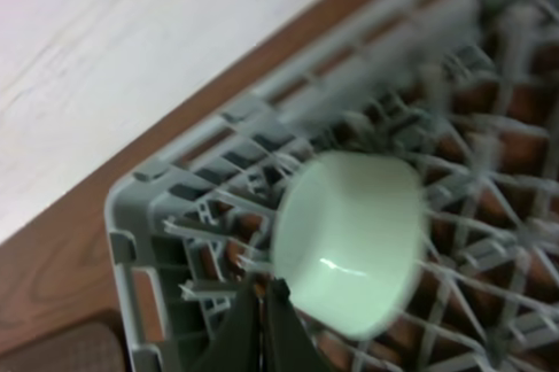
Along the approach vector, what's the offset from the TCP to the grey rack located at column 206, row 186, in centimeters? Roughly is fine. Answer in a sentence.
The axial distance from the jaws to the grey rack located at column 206, row 186 is 26 centimeters.

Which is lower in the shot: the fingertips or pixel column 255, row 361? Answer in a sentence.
In the shot, pixel column 255, row 361 appears lower than the fingertips.

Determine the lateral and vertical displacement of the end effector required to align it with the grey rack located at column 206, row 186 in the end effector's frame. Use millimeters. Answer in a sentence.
In gripper coordinates, pointing the fingers straight at the grey rack located at column 206, row 186 calls for a shift of 48 millimeters to the left and 91 millimeters down.

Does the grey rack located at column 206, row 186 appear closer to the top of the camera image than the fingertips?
Yes.

